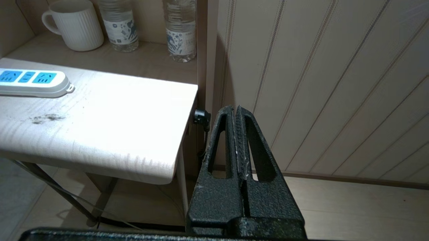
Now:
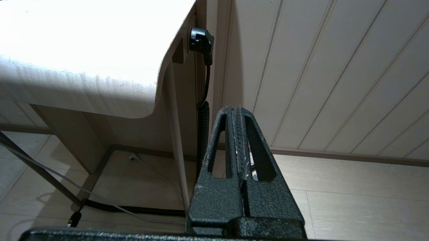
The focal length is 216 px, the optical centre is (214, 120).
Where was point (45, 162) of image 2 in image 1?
[62, 181]
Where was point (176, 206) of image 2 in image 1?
[178, 222]
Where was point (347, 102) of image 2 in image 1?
[323, 137]
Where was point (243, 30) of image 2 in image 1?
[235, 84]
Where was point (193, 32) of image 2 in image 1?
[195, 113]
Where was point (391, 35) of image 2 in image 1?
[353, 92]
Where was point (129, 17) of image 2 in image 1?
[153, 112]
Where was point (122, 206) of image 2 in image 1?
[130, 222]
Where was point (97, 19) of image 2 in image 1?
[131, 114]
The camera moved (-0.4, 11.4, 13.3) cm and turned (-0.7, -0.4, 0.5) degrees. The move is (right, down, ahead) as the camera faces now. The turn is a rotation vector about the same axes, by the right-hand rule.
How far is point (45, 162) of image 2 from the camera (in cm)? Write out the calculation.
In image 1: (62, 181)
Lens distortion: small
Without the rotation = (62, 181) rotated by (0.7, 0.4, -0.5) degrees = (65, 179)
Disparity in x = 65 − 45 = 20 px
Pixels from centre = 65 − 214 = -149 px
Depth = (focal length × move right − pixels from centre × move ahead) ÷ disparity = (216 × (-0.4) − (-149) × 13.3) ÷ 20 = (-86.4 − (-1981.7)) ÷ 20 = 1895.3 ÷ 20 = 94.8 cm
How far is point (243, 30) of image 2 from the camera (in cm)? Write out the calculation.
In image 1: (235, 84)
Lens distortion: small
Without the rotation = (235, 84) rotated by (0.7, 0.4, -0.5) degrees = (236, 81)
Disparity in y = 81 − 30 = 51 px
Pixels from centre = 81 − 120 = -39 px
Depth = (focal length × move down − pixels from centre × move ahead) ÷ disparity = (216 × 11.4 − (-39) × 13.3) ÷ 51 = (2462.4 − (-518.7)) ÷ 51 = 2981.1 ÷ 51 = 58.5 cm
